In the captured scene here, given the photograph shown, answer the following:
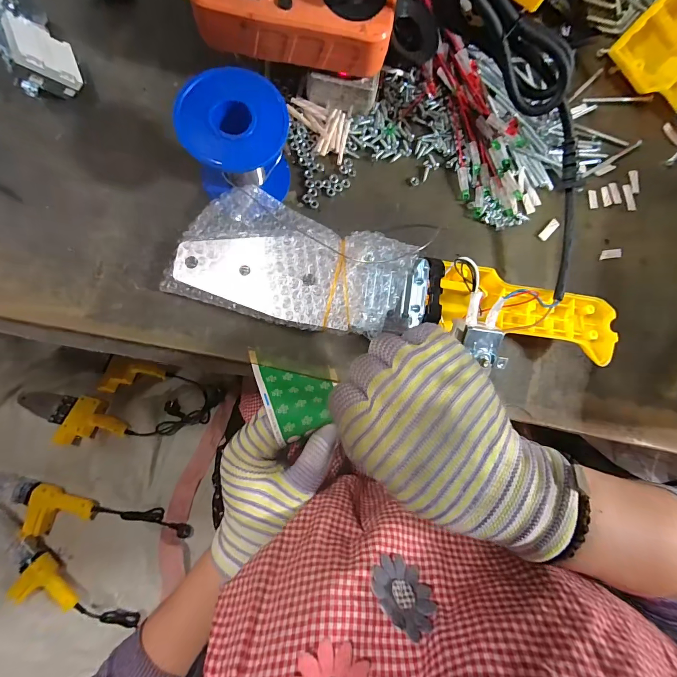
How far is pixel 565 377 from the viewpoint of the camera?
0.933 feet

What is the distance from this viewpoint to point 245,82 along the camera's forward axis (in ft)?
0.650

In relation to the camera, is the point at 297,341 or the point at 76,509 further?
the point at 76,509

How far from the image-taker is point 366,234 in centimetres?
24.4

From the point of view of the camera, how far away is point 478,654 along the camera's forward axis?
5.81 inches

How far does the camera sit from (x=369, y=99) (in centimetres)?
25.2

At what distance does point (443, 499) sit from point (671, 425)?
0.927 feet

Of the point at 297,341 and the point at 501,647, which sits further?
the point at 297,341

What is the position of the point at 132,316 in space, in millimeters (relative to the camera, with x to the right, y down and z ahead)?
(-149, -16, 242)

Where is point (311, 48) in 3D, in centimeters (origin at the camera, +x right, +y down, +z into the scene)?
(-1.8, -19.3, 21.9)

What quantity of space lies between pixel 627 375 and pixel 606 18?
0.336 metres

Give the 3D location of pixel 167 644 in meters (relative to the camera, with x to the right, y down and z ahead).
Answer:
(-0.122, 0.218, 0.239)

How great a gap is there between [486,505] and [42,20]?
424 mm

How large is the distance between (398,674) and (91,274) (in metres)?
0.301

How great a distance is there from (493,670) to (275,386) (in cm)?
18.2

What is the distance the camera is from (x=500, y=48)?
0.699 feet

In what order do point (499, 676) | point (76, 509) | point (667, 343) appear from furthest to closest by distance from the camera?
point (76, 509) > point (667, 343) > point (499, 676)

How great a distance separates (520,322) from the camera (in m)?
0.265

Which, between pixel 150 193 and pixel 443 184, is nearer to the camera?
pixel 150 193

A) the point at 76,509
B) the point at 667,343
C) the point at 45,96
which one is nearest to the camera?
the point at 45,96

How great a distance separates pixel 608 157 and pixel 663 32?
4.33 inches

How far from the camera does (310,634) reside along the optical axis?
0.160m

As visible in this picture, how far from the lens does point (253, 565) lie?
0.678ft
